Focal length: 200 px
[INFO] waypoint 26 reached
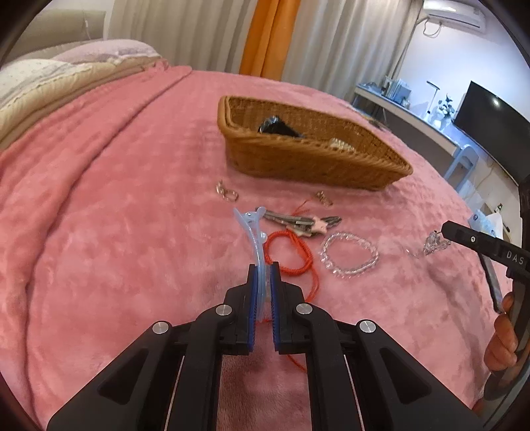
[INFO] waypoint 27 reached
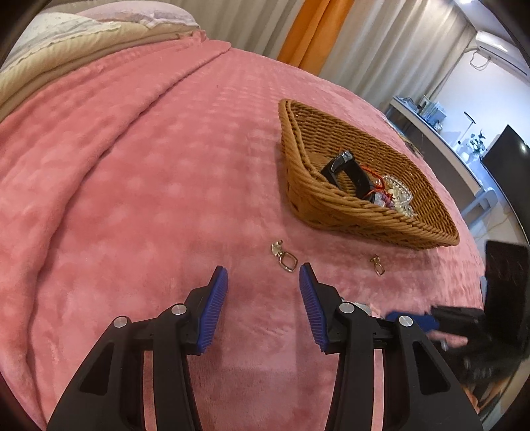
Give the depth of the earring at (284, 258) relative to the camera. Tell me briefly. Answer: The depth is 15.6 cm.
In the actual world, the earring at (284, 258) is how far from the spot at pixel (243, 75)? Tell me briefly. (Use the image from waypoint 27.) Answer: Straight line: 50.6 cm.
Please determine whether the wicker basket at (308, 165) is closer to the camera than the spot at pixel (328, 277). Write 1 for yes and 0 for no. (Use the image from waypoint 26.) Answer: 0
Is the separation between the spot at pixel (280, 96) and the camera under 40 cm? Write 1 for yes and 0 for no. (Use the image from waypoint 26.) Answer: 0
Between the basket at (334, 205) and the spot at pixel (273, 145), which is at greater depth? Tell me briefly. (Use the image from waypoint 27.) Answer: The spot at pixel (273, 145), by depth.
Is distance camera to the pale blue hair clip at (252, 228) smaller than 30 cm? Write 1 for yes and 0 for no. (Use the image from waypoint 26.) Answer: 1
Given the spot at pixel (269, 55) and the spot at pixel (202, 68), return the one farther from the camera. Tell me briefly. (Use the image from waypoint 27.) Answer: Probably the spot at pixel (269, 55).
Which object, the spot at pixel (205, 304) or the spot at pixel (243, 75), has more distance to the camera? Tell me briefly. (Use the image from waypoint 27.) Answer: It would be the spot at pixel (243, 75).
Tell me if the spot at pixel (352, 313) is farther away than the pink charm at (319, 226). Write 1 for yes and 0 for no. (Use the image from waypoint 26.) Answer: 0
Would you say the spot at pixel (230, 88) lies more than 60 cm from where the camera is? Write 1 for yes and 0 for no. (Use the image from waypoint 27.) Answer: 0
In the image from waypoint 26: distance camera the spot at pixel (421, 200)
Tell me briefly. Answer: Close to 32.7 cm.
